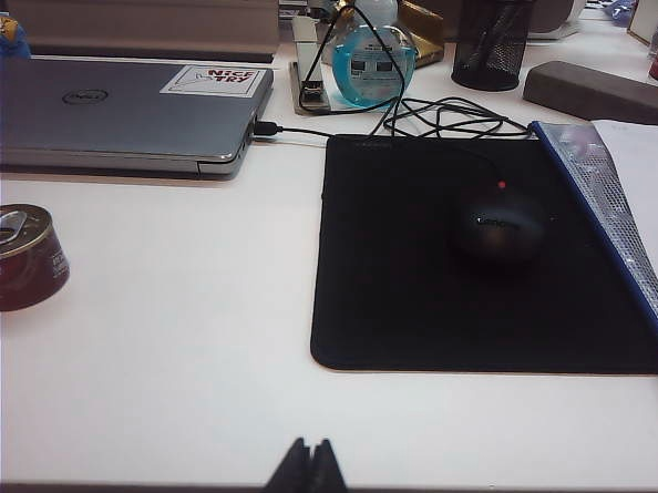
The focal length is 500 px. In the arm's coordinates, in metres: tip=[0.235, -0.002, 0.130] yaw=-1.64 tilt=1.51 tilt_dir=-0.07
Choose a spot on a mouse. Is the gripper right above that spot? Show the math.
Mouse: at (501, 228)
Spot straight below the gripper: below the picture
Error right in the picture ≈ 0.096 m
Error up in the picture ≈ 0.216 m
Picture right, in the arm's axes = (cos(yaw), sin(yaw)) = (cos(-1.64), sin(-1.64)) = (-0.069, -0.998)
Picture up, in the arm's axes = (-sin(yaw), cos(yaw)) = (0.998, -0.069)
Move = error right × picture right + error up × picture up = 0.096 × (-0.069, -0.998) + 0.216 × (0.998, -0.069) = (0.209, -0.111) m
Target = tip + move = (0.235, -0.002) + (0.209, -0.111) = (0.444, -0.113) m
Length of the move = √(0.209² + (-0.111)²) = 0.237 m
Lined up (within 0.02 m)? 0.237 ≥ 0.02, so no
